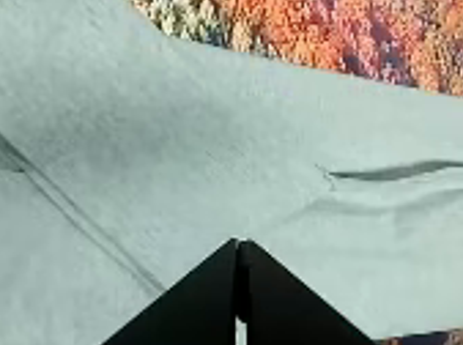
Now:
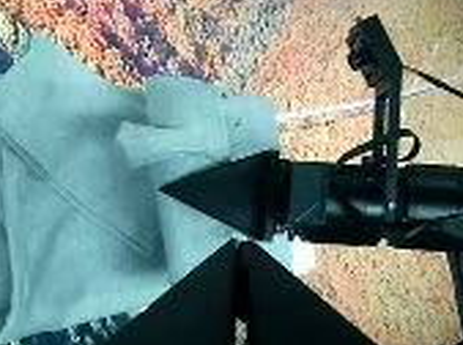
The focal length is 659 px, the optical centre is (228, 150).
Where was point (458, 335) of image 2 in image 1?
out of view
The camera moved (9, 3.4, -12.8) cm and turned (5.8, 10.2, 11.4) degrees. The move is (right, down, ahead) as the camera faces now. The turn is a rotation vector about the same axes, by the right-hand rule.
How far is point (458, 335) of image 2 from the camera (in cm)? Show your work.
Match in image 1: out of view, so can't triangulate
Depth by eye: about 90.8 cm
